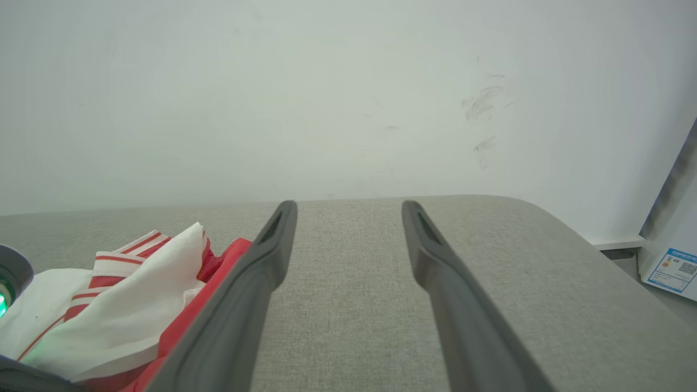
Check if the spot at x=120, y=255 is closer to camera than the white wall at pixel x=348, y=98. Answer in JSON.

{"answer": true}

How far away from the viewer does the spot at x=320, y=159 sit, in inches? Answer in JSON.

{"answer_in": 23.5}

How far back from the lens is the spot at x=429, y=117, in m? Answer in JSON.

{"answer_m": 0.560}

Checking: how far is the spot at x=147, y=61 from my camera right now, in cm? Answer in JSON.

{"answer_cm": 50.3}

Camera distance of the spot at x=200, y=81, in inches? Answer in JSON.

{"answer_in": 20.5}

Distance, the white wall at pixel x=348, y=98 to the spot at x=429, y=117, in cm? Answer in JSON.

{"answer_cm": 17.6}

